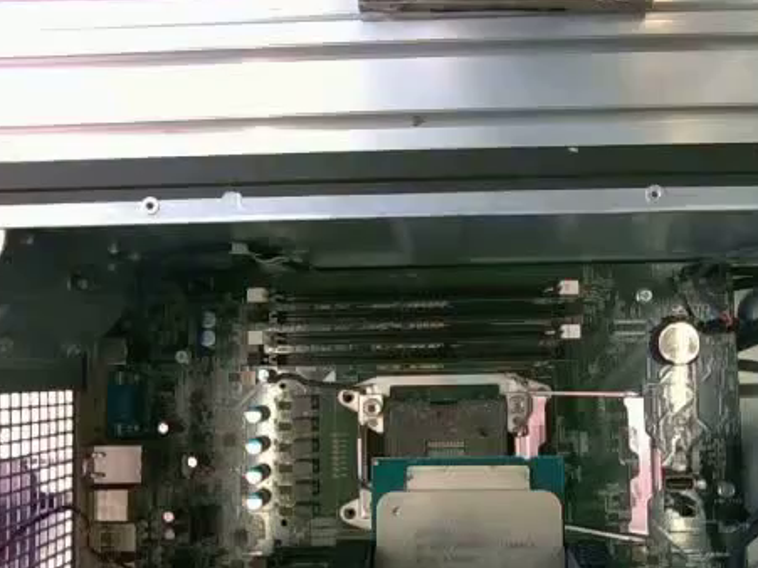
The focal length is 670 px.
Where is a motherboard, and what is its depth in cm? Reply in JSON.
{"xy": [264, 383], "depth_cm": 32.7}
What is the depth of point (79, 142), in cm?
18.6
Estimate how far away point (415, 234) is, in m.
0.266
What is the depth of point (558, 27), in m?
0.187
